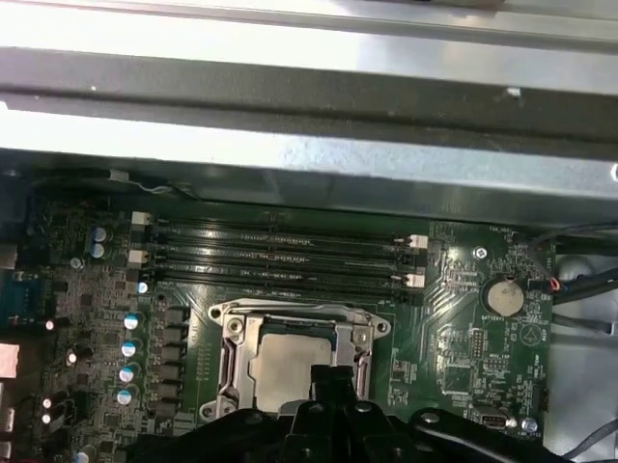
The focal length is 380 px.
[INFO] pixel (426, 265) distance to camera (millimeters): 199
[INFO] depth at pixel (191, 313) (millimeters): 216
[INFO] lens-to-pixel (422, 229) distance (millimeters): 217
[INFO] pixel (361, 235) distance from viewpoint (millimeters): 215
